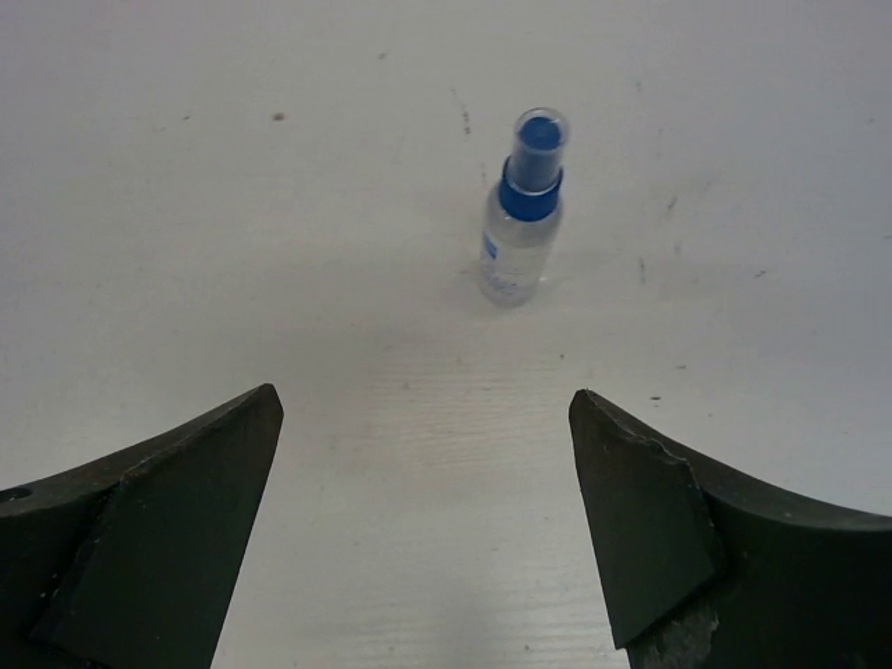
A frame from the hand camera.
- How much reach is still needed along the approach axis to get level with the blue-capped bottle at <521, 222>? Tell me briefly.
- Still 3.3 inches.
- If the jaws kept going straight ahead, would they pass within 0.72 inches of the blue-capped bottle at <521, 222>?
- nope
